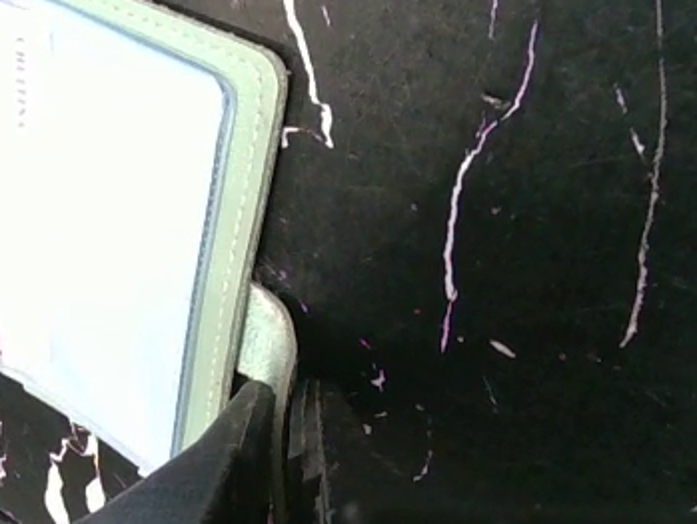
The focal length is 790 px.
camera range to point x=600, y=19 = 10.2 centimetres
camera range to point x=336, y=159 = 12.8 centimetres
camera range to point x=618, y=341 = 11.7 centimetres
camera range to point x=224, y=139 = 13.1 centimetres
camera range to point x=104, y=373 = 16.6 centimetres
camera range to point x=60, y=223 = 15.4 centimetres
